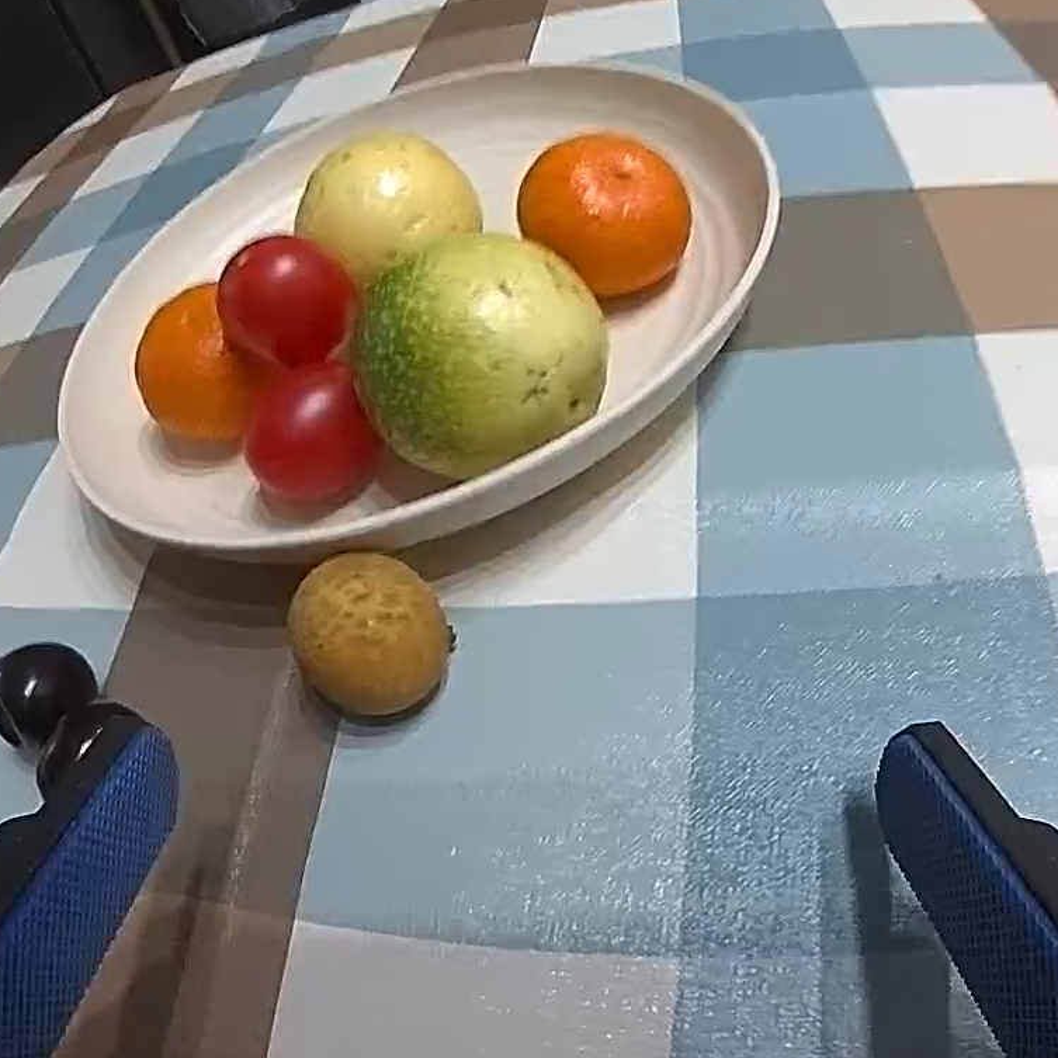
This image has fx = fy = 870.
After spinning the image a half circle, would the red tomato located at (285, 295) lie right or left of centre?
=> right
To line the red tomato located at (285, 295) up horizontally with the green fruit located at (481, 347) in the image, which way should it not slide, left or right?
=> left
